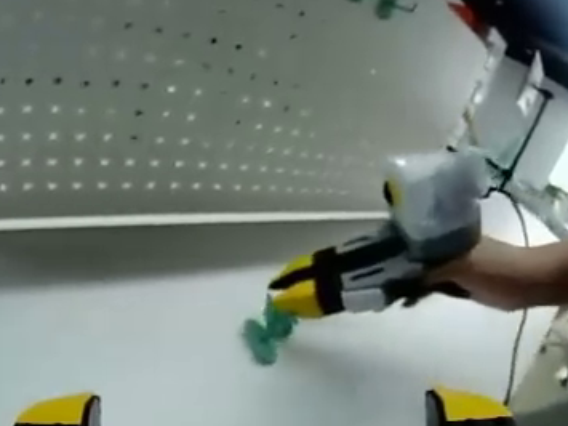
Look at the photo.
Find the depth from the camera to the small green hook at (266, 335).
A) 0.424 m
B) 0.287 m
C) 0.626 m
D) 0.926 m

B

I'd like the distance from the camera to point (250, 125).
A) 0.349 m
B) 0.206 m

A

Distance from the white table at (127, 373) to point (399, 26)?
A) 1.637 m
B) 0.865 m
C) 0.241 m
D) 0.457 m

D

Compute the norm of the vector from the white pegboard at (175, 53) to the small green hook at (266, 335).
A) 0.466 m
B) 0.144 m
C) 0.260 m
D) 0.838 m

C

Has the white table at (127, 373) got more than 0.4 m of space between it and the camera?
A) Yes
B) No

B

